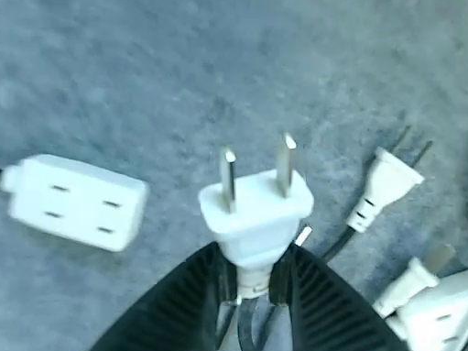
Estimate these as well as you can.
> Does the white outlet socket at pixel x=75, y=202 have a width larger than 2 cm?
Yes.
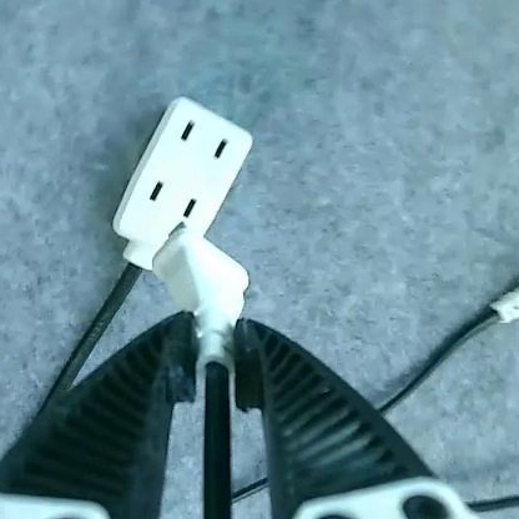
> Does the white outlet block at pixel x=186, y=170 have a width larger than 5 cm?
No.
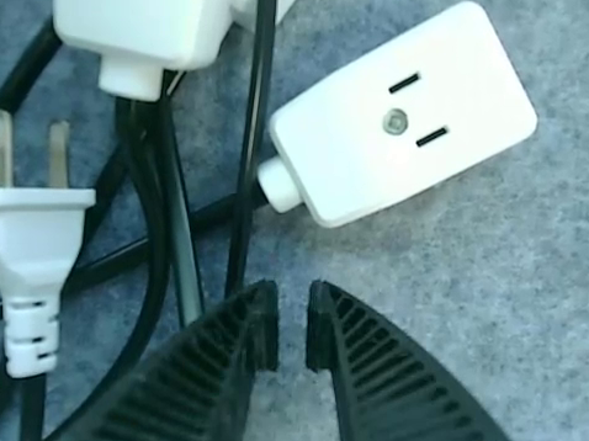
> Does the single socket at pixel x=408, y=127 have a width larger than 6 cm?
No.
